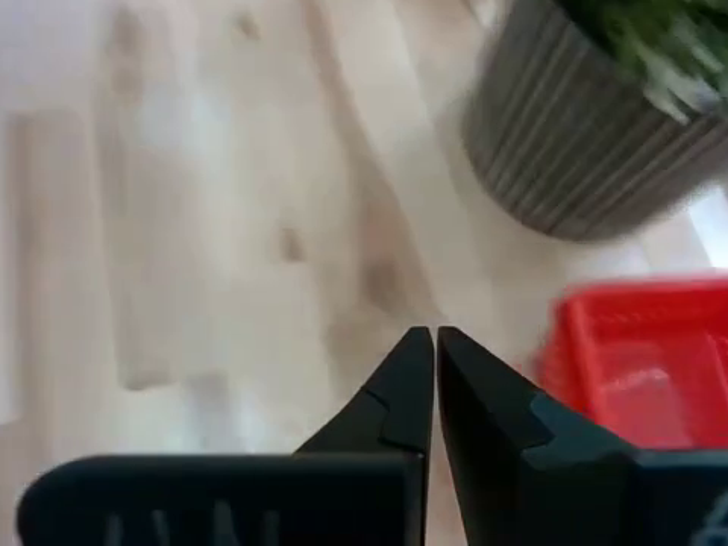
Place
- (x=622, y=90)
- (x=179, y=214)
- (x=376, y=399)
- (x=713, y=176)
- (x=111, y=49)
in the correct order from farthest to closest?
1. (x=111, y=49)
2. (x=179, y=214)
3. (x=713, y=176)
4. (x=622, y=90)
5. (x=376, y=399)

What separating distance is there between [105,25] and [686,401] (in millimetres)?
365

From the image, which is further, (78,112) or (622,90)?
(78,112)

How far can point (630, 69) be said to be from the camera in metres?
0.142

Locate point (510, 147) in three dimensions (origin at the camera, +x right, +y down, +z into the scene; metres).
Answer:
(0.069, -0.059, 0.227)

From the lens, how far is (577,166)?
7.84 inches

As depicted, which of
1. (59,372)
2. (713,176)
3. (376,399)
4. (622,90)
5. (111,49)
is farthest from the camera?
(111,49)

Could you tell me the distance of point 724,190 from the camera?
27.5cm

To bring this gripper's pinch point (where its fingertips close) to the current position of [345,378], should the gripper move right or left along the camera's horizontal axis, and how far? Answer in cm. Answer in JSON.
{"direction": "left", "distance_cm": 2.6}

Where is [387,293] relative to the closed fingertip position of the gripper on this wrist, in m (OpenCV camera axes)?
(-0.006, -0.009, 0.132)

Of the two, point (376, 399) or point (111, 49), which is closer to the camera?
point (376, 399)

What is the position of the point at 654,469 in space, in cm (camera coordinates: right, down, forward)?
(2.1, 1.4, 3.4)

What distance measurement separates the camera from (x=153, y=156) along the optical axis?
0.854ft

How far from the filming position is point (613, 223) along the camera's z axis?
23.0cm

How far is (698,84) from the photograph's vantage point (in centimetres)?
11.9

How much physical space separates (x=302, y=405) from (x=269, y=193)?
108 mm

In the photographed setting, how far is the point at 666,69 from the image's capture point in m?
0.123

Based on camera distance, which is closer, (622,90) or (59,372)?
(622,90)

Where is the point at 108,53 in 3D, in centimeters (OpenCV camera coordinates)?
(-14.1, -12.1, 28.1)

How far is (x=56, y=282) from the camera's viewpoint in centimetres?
23.5

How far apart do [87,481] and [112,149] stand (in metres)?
0.262

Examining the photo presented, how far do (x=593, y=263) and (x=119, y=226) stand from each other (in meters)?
0.241

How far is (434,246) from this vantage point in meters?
0.251

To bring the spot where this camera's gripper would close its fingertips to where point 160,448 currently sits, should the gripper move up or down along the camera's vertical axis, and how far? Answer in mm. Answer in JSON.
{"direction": "down", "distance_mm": 54}

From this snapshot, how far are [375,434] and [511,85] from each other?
0.620 feet

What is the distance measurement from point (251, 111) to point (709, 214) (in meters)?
0.266

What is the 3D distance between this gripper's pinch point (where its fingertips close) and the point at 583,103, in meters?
0.120
